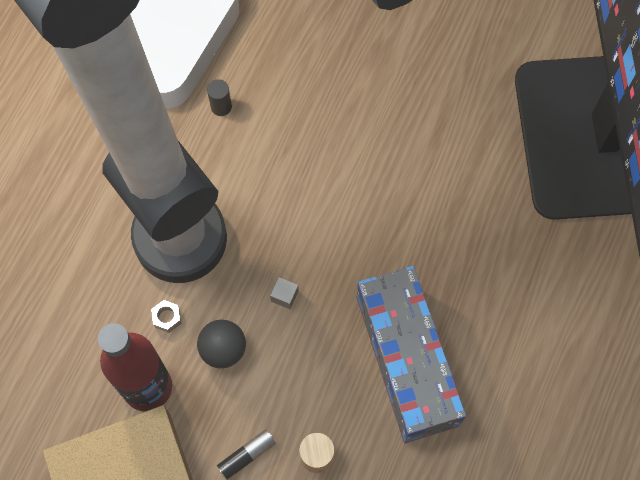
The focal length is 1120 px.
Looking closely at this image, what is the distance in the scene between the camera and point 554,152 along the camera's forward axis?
4.675 feet

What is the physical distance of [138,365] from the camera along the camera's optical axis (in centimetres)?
117.6

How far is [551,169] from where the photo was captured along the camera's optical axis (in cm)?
141.7

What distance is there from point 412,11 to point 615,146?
12.80 inches

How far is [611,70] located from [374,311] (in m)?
0.39

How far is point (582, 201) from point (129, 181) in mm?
583

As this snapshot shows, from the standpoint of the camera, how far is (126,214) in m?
1.41

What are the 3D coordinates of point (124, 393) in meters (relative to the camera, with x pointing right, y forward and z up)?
(-0.215, 1.233, -0.168)

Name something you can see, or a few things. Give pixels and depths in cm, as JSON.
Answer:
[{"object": "bottle", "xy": [134, 368], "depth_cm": 117.5}, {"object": "battery", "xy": [246, 454], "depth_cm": 128.8}]

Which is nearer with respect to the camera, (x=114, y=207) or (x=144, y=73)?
(x=144, y=73)

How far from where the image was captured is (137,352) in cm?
116.9

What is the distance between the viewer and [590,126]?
4.714ft

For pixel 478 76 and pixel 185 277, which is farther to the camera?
pixel 478 76

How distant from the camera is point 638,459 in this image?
1306 millimetres

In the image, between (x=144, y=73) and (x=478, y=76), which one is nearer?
(x=144, y=73)

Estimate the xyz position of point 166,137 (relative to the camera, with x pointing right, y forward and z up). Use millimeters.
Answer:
(-147, 1075, 98)

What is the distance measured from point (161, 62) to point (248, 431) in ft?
1.64

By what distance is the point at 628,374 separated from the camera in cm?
133.9
